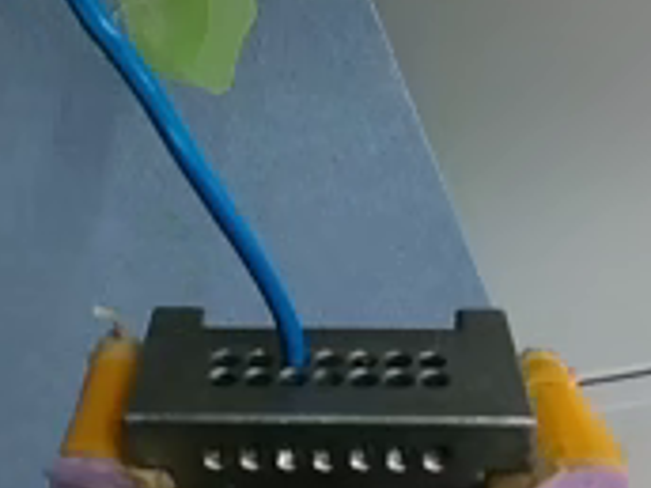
farther from viewpoint pixel [403, 24] vs pixel [236, 149]: pixel [403, 24]
camera range to pixel [452, 69] (metres): 0.78
pixel [497, 259] camera depth (metres): 0.80
closer to camera (pixel [376, 96] vs pixel [649, 372]): pixel [376, 96]
pixel [308, 81] distance from viewpoint (metres): 0.63
